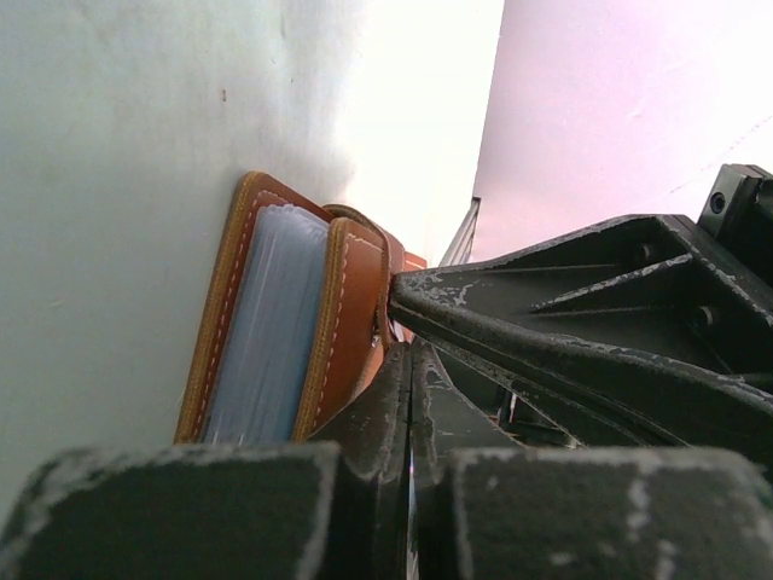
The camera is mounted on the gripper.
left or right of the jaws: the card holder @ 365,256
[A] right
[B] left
[B] left
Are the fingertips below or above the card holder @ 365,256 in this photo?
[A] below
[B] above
[A] below
